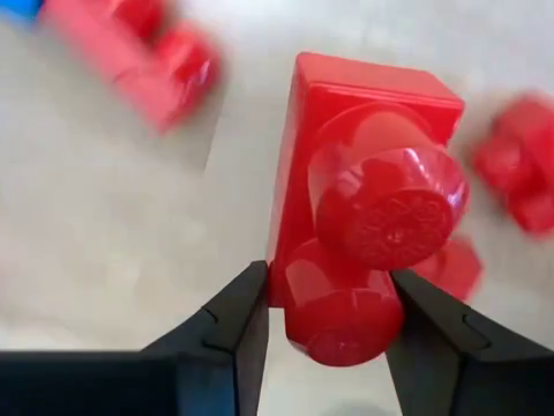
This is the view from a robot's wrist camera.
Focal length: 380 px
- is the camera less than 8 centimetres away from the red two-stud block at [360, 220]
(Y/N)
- Y
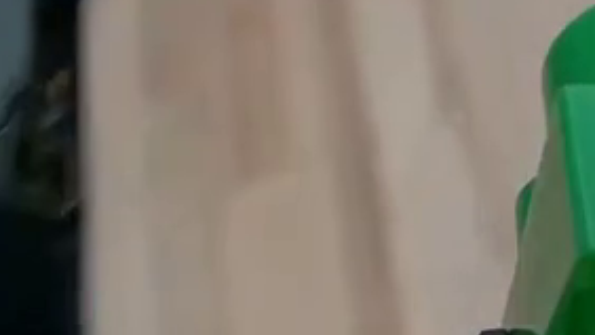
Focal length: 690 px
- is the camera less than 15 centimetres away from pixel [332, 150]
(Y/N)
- N
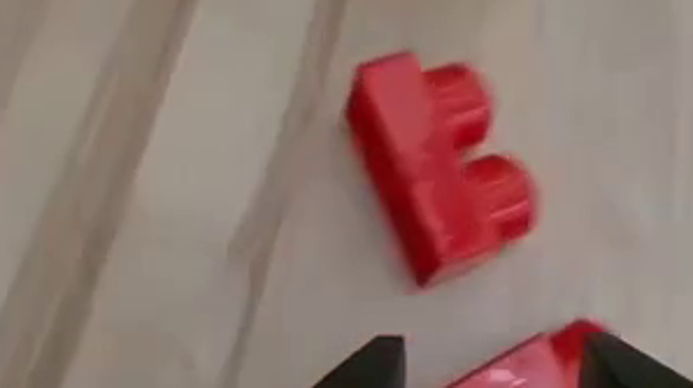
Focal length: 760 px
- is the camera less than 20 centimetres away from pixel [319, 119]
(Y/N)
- N
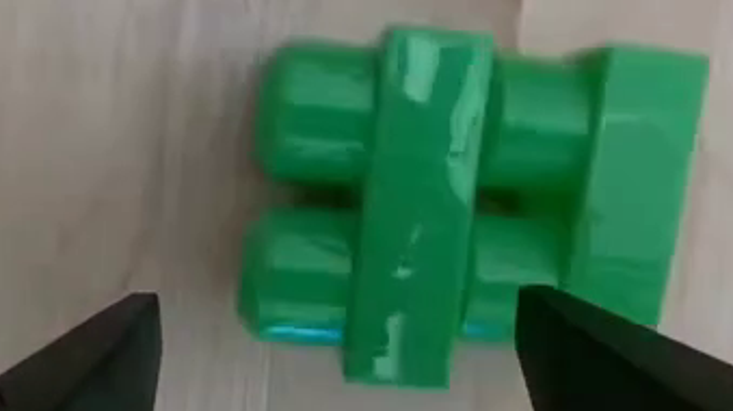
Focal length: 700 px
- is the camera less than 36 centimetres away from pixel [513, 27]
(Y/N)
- Y
